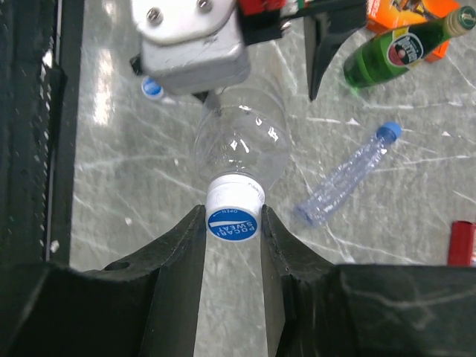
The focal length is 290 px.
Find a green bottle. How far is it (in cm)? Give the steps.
Pixel: (385, 57)
Edge pixels: (402, 26), (418, 63)
Apparent span = sqrt((418 - 402)^2 + (63 - 26)^2) = 40 px
Actual span: about 5.0 cm
Depth = focal length * actual span / apparent span = 290 * 5.0 / 40 = 36.2 cm
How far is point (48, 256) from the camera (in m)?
0.39
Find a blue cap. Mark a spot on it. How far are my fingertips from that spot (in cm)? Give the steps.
Where the fingertips would meet: at (233, 213), depth: about 14.9 cm
Blue cap: at (390, 130), depth: about 47.1 cm
Ahead = object depth - fingertip depth = 47.1 - 14.9 = 32.2 cm
Right of the fingertips: about 24.4 cm
Down from the fingertips: about -9.3 cm
Distance = sqrt(ahead^2 + right^2 + down^2) = sqrt(32.2^2 + 24.4^2 + (-9.3)^2) = 41.5 cm
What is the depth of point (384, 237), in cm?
51.3
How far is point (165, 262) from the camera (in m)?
0.08
